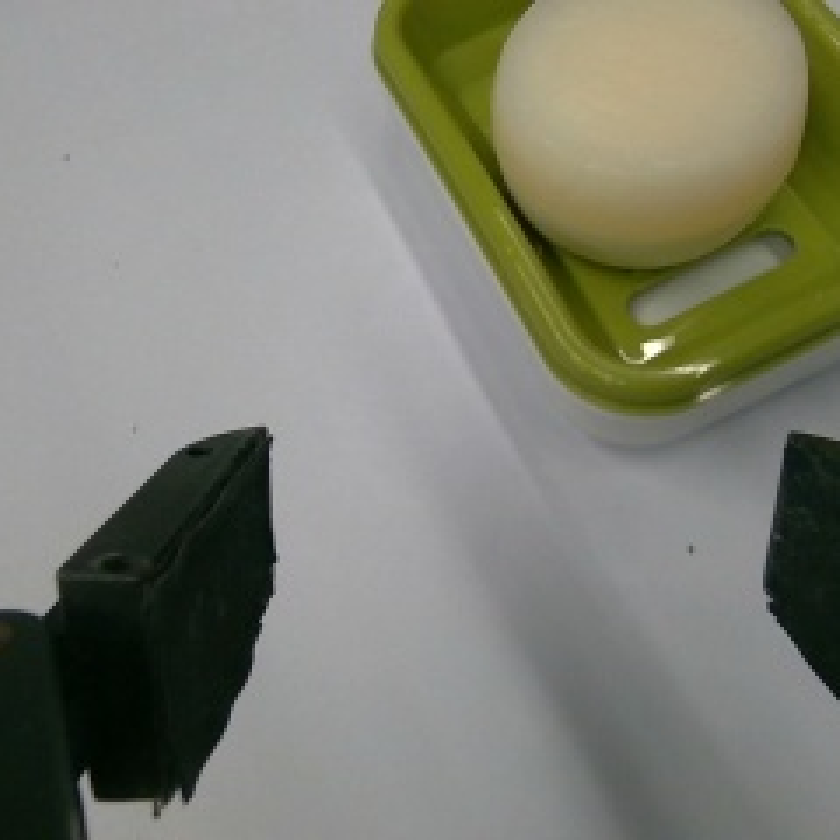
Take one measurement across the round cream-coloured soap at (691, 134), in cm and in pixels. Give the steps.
Real size ~ 6.1 cm
Endpoints: (495, 134), (799, 134)
Size in the image = 799 - 495 = 304 px
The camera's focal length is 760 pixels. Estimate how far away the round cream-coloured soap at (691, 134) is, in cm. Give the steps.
Distance = focal length * real size / size in the image = 760 * 6.1 / 304 = 15.2 cm
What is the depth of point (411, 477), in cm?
17.9
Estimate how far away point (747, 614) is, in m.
0.16
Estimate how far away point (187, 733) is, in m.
0.07
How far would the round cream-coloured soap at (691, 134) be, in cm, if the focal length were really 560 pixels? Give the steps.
Distance = focal length * real size / size in the image = 560 * 6.1 / 304 = 11.2 cm
